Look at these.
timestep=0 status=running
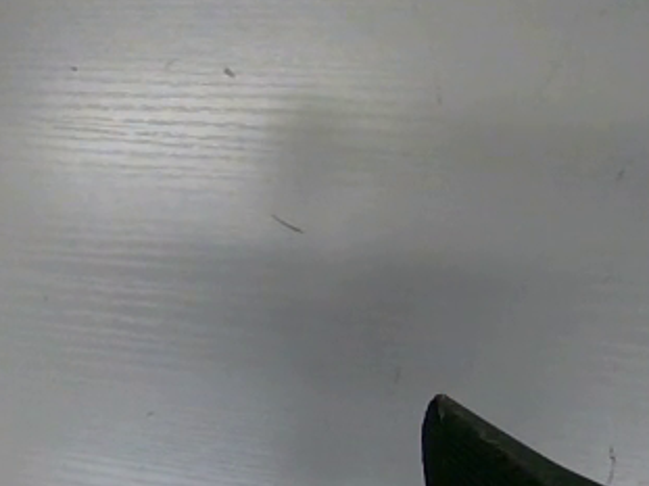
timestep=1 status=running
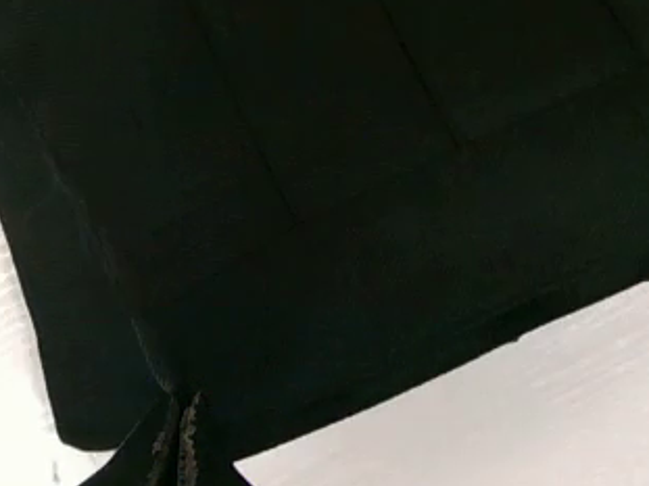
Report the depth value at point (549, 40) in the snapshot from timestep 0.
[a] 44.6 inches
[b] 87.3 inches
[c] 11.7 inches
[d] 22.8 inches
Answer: [c]
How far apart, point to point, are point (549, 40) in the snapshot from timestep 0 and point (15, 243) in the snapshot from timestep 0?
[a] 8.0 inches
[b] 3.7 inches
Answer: [a]
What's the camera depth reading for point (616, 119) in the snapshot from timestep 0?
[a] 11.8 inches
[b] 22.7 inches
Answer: [a]
